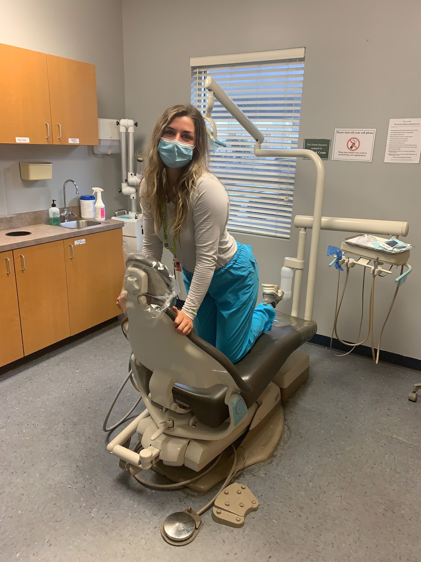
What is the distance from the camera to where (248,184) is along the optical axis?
3141 millimetres

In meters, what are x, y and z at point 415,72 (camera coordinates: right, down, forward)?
(1.18, -1.20, 2.31)

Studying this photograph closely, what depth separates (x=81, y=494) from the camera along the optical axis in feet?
5.40

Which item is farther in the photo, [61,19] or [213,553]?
[61,19]

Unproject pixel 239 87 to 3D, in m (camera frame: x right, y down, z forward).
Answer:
(0.22, -1.44, 2.99)

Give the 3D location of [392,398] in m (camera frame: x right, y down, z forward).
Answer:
(1.07, 0.69, 2.37)

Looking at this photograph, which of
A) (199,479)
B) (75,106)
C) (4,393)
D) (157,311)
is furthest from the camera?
(75,106)

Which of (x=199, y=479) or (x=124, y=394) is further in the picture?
(x=124, y=394)

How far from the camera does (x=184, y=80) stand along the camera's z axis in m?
3.15

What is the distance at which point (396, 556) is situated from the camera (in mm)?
1428

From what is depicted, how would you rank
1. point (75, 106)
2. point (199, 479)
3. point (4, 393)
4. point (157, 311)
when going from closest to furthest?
point (157, 311), point (199, 479), point (4, 393), point (75, 106)

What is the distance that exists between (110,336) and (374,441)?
1.91 meters

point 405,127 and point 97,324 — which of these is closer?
point 405,127

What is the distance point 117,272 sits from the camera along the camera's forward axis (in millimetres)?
3139

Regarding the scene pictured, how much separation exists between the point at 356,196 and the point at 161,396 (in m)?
1.87

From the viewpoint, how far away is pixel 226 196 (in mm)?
1514

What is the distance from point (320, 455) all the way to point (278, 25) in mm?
2629

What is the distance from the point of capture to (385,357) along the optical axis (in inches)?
109

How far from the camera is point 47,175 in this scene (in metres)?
2.84

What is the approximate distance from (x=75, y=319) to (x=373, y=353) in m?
2.03

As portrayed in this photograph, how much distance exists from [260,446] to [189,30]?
9.54ft

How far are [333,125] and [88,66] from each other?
5.76 feet

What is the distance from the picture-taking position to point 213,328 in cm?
185
